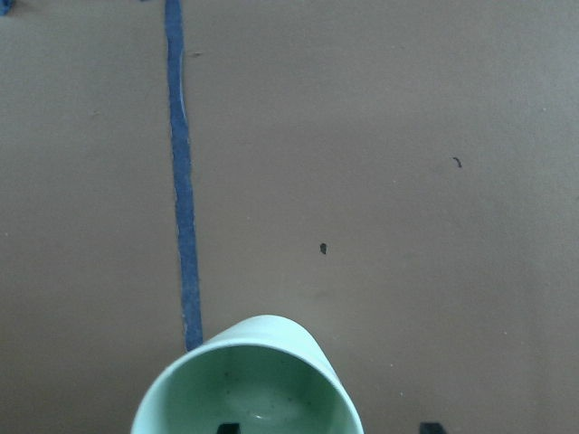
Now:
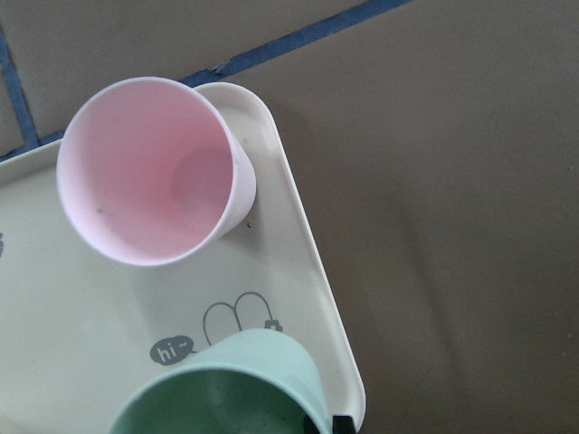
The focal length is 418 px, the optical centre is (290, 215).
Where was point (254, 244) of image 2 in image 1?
out of view
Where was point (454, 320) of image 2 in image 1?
out of view
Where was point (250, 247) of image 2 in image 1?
out of view
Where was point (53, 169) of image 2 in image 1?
out of view
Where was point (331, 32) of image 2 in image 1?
out of view
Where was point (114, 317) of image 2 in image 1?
out of view
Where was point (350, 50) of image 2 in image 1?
out of view
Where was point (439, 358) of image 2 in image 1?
out of view
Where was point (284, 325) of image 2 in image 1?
out of view
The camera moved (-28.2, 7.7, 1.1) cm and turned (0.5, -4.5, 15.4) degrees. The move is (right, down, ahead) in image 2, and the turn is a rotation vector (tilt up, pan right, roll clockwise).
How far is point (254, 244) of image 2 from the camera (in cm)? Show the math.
Same point in image 1: out of view, so can't triangulate
Depth by eye ≈ 24.9 cm
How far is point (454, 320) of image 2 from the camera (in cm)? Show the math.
Same point in image 1: out of view, so can't triangulate
Depth by eye ≈ 23.7 cm
